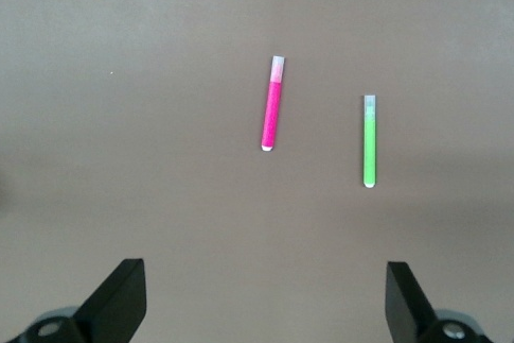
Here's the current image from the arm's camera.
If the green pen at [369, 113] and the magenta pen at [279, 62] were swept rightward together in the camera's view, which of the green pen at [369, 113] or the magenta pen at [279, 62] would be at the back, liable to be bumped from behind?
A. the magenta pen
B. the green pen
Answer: A. the magenta pen
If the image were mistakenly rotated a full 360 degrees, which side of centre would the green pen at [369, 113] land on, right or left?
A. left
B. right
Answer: B. right
